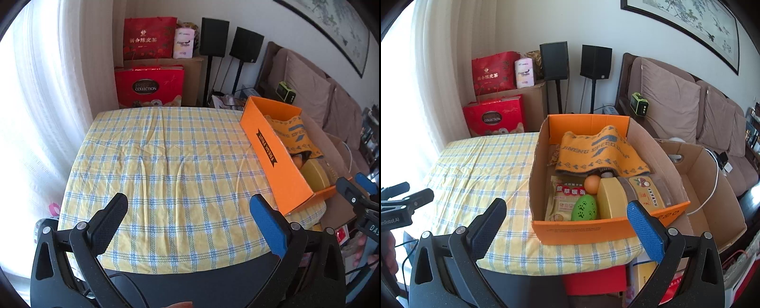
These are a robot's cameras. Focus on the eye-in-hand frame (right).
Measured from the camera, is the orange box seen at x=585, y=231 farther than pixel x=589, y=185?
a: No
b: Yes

a: No

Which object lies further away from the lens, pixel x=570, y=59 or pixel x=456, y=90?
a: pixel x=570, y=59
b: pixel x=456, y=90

a: pixel x=570, y=59

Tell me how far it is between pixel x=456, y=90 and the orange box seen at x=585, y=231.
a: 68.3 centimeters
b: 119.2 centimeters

a: 68.3 centimeters

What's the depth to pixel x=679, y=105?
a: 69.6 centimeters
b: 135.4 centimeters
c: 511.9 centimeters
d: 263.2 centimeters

a: 69.6 centimeters

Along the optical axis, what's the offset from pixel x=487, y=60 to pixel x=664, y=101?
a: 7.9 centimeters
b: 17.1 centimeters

b: 17.1 centimeters

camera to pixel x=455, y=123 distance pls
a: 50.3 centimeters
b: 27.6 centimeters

a: 50.3 centimeters

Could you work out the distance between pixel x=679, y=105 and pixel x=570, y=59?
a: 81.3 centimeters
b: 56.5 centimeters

a: 81.3 centimeters

